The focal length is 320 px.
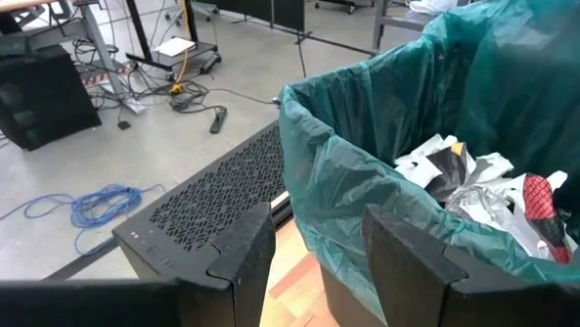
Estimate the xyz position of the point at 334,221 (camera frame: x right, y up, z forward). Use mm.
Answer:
(24, -32, 172)

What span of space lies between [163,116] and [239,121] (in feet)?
1.745

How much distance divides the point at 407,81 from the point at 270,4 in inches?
115.47

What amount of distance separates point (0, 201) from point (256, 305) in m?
2.065

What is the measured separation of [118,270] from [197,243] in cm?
80.1

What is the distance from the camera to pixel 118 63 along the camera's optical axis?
265.2cm

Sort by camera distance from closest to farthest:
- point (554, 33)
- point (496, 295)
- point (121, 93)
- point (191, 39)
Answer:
point (496, 295)
point (554, 33)
point (121, 93)
point (191, 39)

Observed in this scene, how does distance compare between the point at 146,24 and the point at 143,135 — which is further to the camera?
the point at 146,24

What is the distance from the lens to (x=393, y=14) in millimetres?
2491

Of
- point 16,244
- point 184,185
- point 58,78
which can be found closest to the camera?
point 184,185

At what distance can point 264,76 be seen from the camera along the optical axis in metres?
2.563

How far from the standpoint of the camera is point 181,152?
182.6cm

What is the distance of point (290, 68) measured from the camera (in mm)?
2687

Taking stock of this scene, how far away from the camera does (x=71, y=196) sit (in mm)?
1567

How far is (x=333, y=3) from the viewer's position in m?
3.990

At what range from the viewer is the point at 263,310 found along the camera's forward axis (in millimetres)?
330

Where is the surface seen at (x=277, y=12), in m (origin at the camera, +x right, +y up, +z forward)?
(-0.116, 1.365, 2.861)

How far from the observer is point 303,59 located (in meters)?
2.781

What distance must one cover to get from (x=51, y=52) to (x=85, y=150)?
1.900 feet

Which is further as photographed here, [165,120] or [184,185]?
[165,120]

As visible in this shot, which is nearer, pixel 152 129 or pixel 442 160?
pixel 442 160

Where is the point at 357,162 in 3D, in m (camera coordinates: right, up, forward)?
(0.034, 0.001, 0.158)

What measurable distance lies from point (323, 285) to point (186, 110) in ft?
6.769
